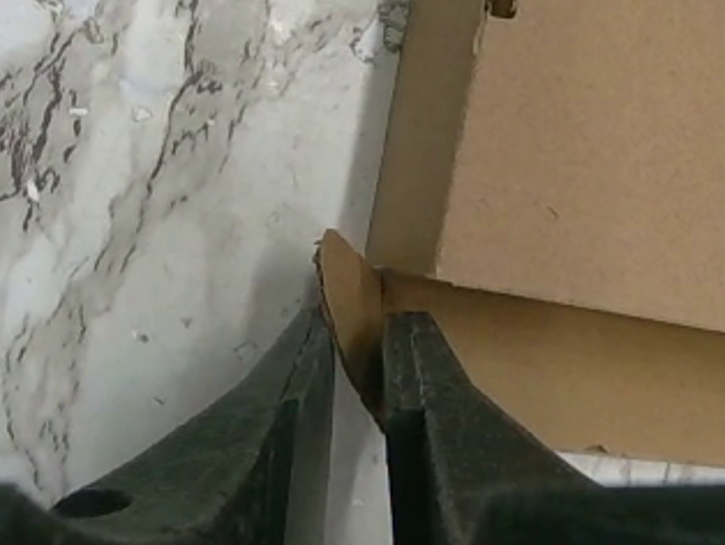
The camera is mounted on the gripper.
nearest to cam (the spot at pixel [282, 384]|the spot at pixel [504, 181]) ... the spot at pixel [282, 384]
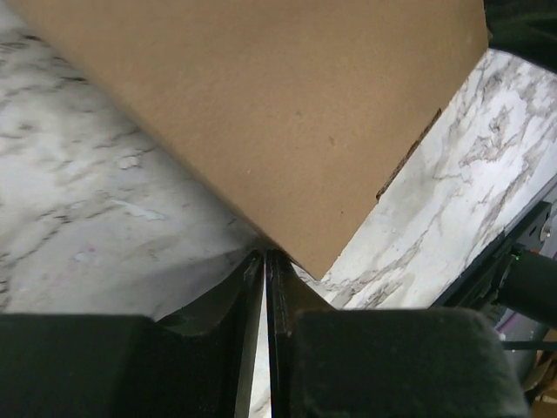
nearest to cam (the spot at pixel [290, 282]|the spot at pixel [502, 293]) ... the spot at pixel [290, 282]
